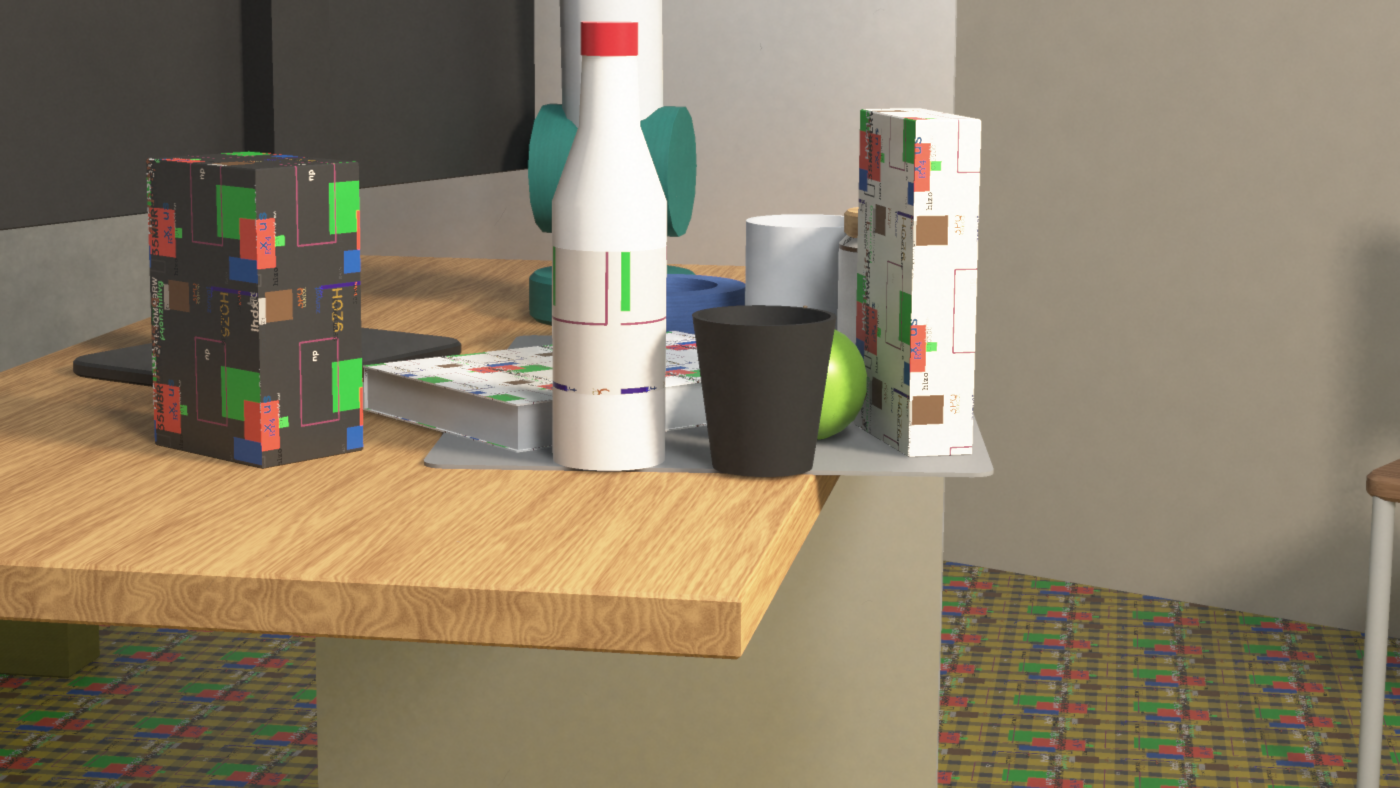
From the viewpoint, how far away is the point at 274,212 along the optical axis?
1.295m

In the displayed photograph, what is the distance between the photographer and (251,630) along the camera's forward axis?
109.6 centimetres

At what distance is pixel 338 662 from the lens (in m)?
2.305

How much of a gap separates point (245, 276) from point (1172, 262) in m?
3.119

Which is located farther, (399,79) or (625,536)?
(399,79)

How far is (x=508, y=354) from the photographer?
150.9 centimetres

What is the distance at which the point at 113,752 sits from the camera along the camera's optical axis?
3456mm

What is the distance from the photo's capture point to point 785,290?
60.62 inches

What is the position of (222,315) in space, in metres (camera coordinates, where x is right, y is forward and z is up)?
(-0.252, 1.316, 0.041)

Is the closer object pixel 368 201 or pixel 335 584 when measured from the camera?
pixel 335 584

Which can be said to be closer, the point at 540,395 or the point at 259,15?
the point at 540,395

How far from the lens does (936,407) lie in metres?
1.340

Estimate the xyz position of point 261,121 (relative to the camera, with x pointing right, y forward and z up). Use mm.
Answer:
(-278, 1582, 173)

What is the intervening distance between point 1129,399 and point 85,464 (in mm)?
3185

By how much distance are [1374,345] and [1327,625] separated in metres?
0.481

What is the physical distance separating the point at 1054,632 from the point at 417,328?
2.473 meters

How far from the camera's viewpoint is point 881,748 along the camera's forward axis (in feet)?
7.324
